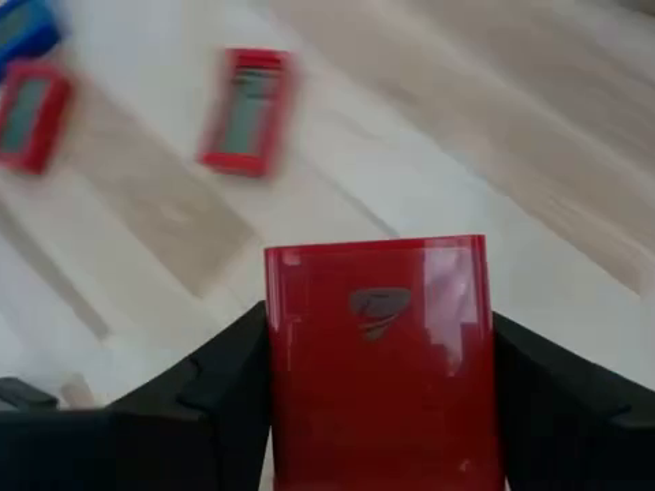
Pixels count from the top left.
Which is closer to your fingertips, the red clock at [244, 112] or the red block at [384, 362]?
(a) the red clock (b) the red block
Answer: b
